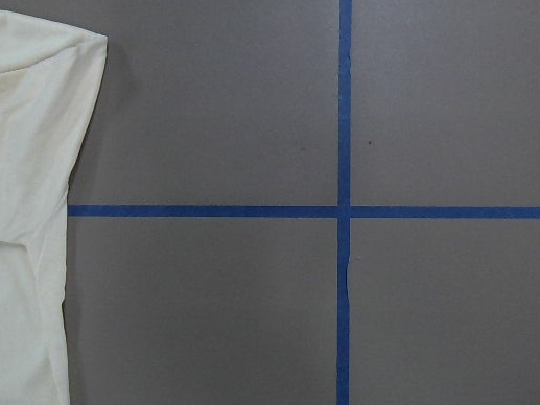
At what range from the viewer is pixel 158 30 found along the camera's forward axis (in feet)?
1.351

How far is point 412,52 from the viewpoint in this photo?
1.292 feet

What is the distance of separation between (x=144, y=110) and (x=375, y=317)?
0.254 metres

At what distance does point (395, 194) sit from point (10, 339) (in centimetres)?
32.9

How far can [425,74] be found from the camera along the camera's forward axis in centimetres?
39.1

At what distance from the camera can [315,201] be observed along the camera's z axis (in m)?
0.390

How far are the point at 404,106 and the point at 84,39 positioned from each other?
0.272 m

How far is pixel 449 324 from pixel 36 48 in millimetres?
409

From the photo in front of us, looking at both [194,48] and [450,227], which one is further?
[194,48]

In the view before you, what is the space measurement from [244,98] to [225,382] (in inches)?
9.05

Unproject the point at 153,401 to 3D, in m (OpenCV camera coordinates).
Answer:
(-0.093, 0.158, 0.386)

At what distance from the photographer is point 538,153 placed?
1.248 feet

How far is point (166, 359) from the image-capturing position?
388 millimetres

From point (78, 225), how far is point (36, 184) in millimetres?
49

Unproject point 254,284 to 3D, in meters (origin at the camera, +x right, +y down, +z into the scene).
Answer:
(-0.012, 0.066, 0.388)

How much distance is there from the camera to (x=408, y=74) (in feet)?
1.288

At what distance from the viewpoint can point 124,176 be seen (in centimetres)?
40.4

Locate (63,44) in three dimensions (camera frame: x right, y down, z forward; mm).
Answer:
(-173, -132, 410)

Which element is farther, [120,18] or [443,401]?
[120,18]

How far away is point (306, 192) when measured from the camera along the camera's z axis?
391 millimetres

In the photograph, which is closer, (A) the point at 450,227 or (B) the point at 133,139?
(A) the point at 450,227
